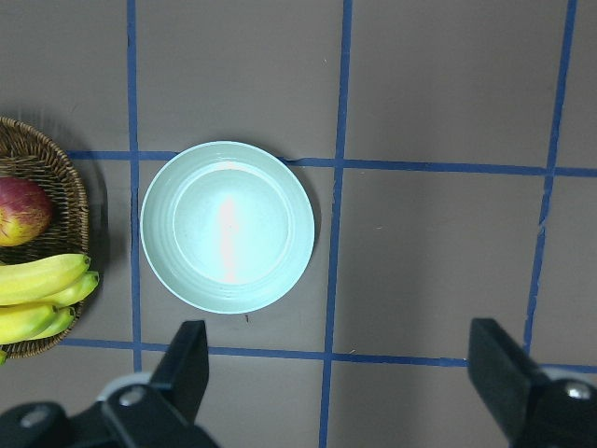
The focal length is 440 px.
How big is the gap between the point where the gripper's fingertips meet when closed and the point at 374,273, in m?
0.37

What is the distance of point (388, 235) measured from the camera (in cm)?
51.4

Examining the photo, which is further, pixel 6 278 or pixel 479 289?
pixel 479 289

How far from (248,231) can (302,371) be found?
188 millimetres

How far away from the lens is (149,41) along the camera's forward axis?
19.18 inches

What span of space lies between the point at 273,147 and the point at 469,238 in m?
0.25

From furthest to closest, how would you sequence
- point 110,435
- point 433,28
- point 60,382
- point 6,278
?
point 60,382
point 433,28
point 6,278
point 110,435

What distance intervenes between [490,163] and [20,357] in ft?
2.05

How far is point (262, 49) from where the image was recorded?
485mm

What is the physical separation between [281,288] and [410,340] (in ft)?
0.56

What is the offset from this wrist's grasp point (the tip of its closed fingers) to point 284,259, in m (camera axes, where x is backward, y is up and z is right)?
(-0.354, -0.004, -0.036)

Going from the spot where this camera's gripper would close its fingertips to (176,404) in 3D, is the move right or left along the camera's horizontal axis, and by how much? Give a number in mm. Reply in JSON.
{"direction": "left", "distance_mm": 44}

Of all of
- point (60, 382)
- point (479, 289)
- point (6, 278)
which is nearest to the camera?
point (6, 278)

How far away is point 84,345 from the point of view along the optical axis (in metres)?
0.55

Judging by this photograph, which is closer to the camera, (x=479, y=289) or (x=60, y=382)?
(x=479, y=289)

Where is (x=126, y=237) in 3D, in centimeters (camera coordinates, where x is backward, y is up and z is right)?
(-52.4, -1.8, -21.6)

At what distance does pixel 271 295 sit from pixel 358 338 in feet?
0.40

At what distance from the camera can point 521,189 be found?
1.643 ft

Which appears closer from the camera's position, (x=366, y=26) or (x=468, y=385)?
(x=366, y=26)

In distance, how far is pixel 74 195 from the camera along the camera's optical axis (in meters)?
0.49

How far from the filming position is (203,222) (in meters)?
0.51

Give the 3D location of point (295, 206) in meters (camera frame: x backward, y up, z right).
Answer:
(-0.499, 0.018, -0.013)

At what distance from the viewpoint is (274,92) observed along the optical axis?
0.49 metres

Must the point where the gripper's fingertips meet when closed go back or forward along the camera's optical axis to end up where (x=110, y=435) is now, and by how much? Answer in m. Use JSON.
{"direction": "back", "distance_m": 0.069}

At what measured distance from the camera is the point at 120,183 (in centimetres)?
51.4

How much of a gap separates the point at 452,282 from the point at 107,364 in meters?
0.44

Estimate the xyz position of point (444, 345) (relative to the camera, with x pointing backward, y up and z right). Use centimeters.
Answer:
(-53.4, -15.1, 16.9)
